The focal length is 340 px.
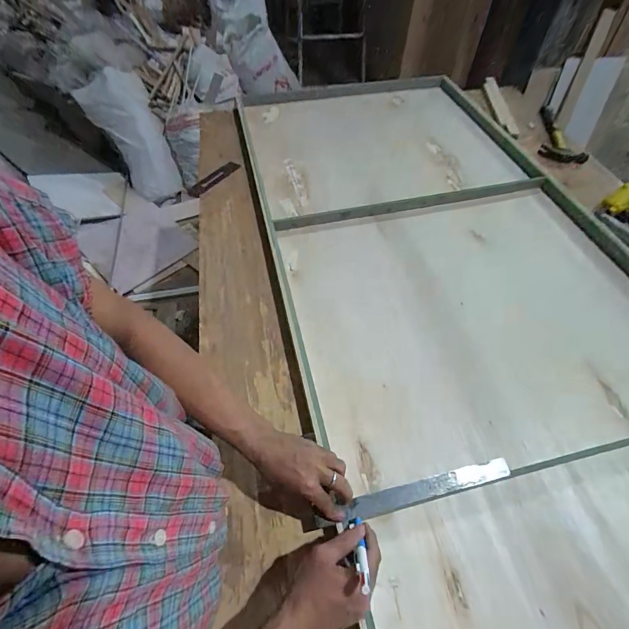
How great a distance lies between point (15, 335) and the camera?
0.158m

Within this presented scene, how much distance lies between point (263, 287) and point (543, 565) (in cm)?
67.5

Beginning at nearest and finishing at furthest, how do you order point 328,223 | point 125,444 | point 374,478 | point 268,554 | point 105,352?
1. point 125,444
2. point 105,352
3. point 268,554
4. point 374,478
5. point 328,223

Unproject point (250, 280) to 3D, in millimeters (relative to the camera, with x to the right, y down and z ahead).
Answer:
(-149, -79, 779)

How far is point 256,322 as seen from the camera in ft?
2.346

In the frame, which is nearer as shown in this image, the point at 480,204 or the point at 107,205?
the point at 480,204

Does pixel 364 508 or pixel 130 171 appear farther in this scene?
pixel 130 171

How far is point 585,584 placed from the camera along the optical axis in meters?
0.470

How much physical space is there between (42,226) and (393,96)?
4.342ft

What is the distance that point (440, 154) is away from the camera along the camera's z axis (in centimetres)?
101.3

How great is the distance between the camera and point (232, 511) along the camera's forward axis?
0.511m

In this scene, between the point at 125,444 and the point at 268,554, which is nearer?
the point at 125,444

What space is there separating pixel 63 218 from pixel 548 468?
731 millimetres

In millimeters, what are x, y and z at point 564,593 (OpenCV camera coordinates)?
(347, 388, 465)

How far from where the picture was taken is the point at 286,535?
49.9 cm

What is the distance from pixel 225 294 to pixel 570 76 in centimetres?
186.4

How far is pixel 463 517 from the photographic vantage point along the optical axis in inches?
20.17

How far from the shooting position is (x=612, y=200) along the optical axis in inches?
33.68

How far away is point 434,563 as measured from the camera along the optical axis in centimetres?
48.4

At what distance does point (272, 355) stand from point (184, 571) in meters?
0.427

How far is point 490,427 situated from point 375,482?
230 mm

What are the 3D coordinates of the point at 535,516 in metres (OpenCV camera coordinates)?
(0.342, 0.313, 0.519)

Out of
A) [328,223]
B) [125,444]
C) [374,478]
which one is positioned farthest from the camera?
[328,223]
